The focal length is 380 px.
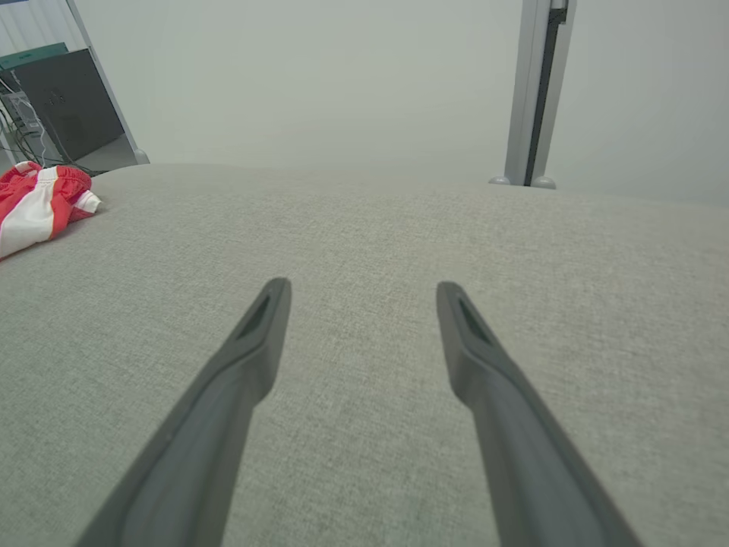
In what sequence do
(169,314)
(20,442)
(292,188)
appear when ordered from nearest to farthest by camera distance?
(20,442)
(169,314)
(292,188)

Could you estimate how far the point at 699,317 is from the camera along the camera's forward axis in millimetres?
196

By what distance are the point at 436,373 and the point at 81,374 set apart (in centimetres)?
20.3

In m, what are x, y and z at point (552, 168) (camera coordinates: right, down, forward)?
(0.308, -0.174, 0.605)

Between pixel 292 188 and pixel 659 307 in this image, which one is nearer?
pixel 659 307

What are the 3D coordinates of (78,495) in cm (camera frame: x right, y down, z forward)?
(-12.9, 10.1, 16.4)

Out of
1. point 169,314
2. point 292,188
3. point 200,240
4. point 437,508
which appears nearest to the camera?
point 437,508

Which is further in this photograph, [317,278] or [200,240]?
[200,240]

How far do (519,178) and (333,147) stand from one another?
14.04 inches

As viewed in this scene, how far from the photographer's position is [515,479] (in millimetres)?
61

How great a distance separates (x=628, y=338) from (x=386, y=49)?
57.2cm

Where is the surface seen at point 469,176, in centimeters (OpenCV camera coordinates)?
(18.5, -17.2, 65.6)

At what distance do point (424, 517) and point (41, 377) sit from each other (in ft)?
0.761

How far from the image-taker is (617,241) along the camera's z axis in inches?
10.24

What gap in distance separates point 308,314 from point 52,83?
7.188 ft

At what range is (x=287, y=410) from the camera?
0.180m

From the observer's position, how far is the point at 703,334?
186mm

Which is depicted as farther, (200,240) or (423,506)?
(200,240)

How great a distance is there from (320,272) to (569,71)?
49.9 centimetres

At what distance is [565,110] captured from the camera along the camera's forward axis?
0.548 metres

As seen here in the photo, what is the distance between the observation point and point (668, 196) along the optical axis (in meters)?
0.552

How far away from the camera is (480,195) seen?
35.2 cm

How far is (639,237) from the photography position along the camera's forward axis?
0.264 m
